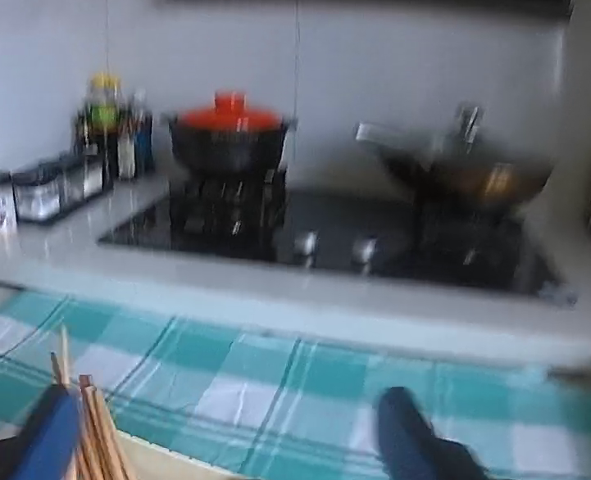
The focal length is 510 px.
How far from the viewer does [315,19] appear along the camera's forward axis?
1.06m

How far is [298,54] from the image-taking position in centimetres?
109.6

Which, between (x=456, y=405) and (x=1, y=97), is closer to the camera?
(x=456, y=405)

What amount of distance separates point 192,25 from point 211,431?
960 millimetres

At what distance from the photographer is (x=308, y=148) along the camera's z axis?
1163mm

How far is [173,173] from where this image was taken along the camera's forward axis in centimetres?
120.1

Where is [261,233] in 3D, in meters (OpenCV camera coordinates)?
(-0.057, -0.010, 0.856)

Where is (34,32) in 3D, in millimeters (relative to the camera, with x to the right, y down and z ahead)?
(-517, -433, 866)

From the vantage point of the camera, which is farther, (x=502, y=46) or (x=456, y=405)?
(x=502, y=46)

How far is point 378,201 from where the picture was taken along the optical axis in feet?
3.51

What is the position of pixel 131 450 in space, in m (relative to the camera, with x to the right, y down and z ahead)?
(-0.106, 0.142, 0.303)

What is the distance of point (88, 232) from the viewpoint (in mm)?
826

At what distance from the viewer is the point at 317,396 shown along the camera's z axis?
0.55 metres

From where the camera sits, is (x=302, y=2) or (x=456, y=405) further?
(x=302, y=2)

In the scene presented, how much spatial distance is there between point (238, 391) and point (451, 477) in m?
0.49

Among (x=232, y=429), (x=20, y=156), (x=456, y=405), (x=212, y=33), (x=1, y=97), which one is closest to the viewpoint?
(x=232, y=429)

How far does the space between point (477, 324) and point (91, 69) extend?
1012mm

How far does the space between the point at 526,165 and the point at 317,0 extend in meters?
0.60

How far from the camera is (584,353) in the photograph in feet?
1.91

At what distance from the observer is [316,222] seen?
0.92 metres

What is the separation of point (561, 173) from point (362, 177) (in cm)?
47.7

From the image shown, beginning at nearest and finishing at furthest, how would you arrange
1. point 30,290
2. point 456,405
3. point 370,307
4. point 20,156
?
point 456,405 < point 370,307 < point 30,290 < point 20,156

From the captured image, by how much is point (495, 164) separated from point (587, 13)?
57.3 cm
